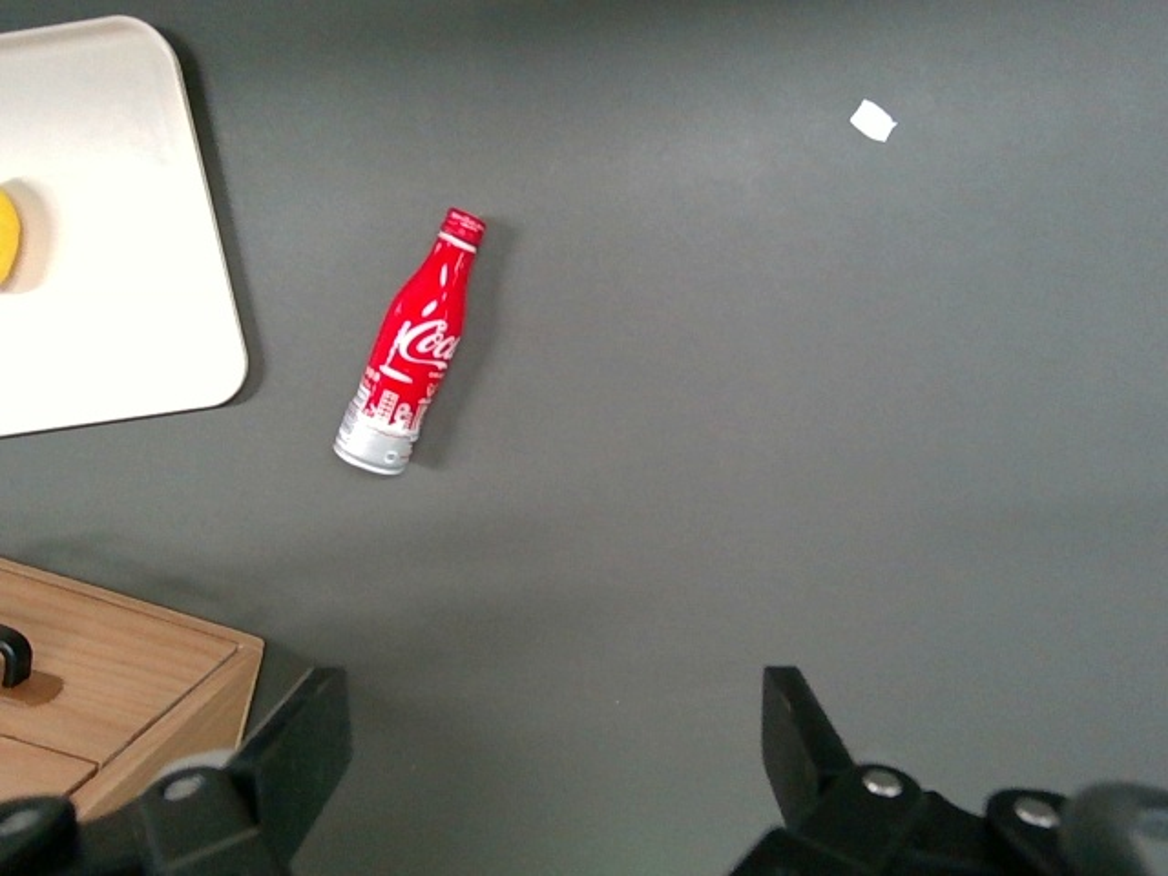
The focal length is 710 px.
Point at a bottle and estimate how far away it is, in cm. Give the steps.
Location: (420, 333)
Opposite edges: (364, 467), (469, 214)
Apparent size = sqrt((469 - 364)^2 + (467 - 214)^2) = 274 px
Physical size ≈ 18.5 cm
Depth = focal length * physical size / apparent size = 710 * 18.5 / 274 = 47.9 cm
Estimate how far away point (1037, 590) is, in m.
0.543
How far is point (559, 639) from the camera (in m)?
0.557
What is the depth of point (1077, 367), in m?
0.511
